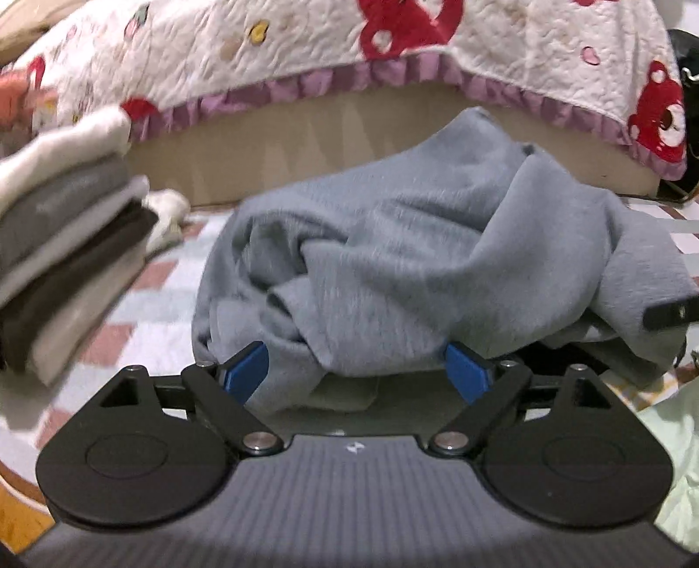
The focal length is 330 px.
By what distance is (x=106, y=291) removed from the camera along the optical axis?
1.032 ft

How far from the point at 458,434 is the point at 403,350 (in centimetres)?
9.6

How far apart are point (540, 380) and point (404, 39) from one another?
1.581 feet

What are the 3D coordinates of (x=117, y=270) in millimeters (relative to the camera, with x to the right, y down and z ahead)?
(-302, -8, 336)

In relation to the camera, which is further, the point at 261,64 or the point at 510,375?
the point at 261,64

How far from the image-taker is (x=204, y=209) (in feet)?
1.832

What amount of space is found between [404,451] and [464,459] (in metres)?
0.012

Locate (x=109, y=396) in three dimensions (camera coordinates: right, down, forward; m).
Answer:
(-0.071, 0.035, 0.070)

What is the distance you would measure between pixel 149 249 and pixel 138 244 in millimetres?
24

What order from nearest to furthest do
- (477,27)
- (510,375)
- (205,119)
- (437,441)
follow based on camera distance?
(437,441)
(510,375)
(477,27)
(205,119)

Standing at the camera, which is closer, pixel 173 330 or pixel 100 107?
pixel 173 330

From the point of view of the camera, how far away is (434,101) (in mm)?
460

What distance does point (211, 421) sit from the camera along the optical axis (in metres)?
0.069

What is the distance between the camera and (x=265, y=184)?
55.7 cm

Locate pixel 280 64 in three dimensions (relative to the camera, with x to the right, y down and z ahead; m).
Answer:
(-0.114, -0.330, 0.417)

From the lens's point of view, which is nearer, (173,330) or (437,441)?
(437,441)

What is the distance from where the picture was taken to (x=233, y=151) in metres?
0.524

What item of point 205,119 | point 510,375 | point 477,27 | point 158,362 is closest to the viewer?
point 510,375

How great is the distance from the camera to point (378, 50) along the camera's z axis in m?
0.397

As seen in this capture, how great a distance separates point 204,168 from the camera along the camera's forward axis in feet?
1.777

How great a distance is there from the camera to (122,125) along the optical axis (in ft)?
1.052

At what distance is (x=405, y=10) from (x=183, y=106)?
0.396 m
